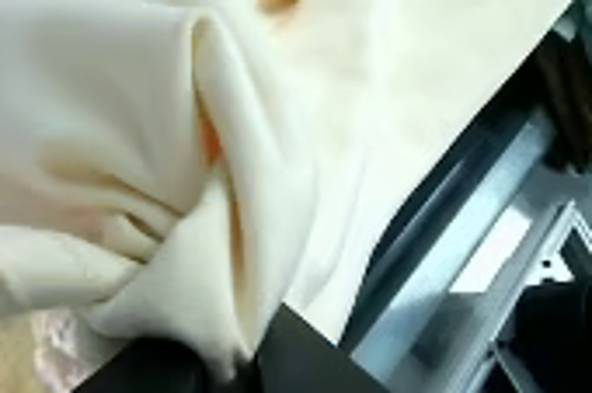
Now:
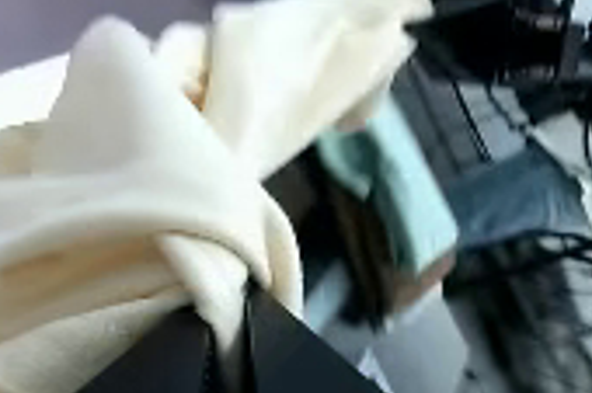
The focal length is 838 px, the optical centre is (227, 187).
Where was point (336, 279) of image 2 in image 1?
[536, 127]
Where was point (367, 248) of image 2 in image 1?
[573, 93]
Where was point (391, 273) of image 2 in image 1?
out of view
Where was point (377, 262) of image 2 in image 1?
[585, 109]
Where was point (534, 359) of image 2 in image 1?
out of view
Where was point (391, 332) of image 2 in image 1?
out of view
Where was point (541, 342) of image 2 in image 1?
out of view
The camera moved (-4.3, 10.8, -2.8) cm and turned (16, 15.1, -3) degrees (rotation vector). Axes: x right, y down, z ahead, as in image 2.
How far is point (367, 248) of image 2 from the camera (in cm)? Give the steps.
Same point in image 1: (573, 93)
Lens distortion: small
Without the rotation = (573, 93) rotated by (-16, -15.1, 3) degrees = (334, 340)
Disparity in y = 340 − 248 = 92 px
Pixels from centre = 340 − 187 = 153 px
Depth = (focal length × move down − pixels from centre × move ahead) ÷ disparity = (838 × 10.8 − 153 × (-2.8)) ÷ 92 = (9050.4 − (-428.4)) ÷ 92 = 9478.8 ÷ 92 = 103.0 cm
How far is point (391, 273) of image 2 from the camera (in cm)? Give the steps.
Same point in image 1: out of view, so can't triangulate
Estimated depth ≈ 103.6 cm
